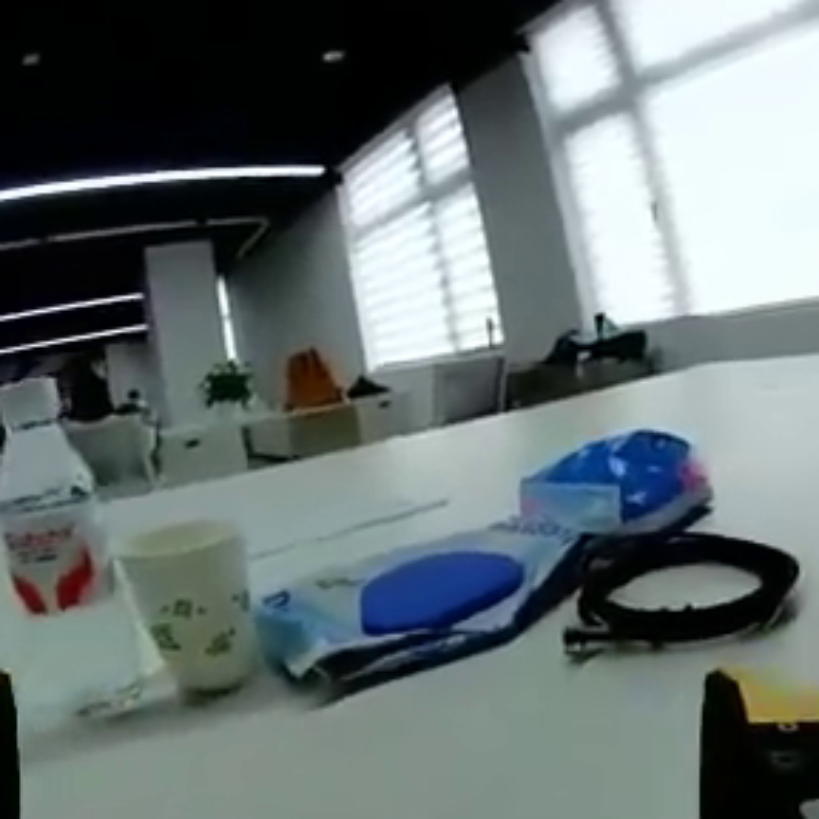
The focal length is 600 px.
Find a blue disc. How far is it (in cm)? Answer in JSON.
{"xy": [436, 590], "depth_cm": 35.7}
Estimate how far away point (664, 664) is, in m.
0.237
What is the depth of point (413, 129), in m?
4.024
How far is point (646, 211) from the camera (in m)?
2.545
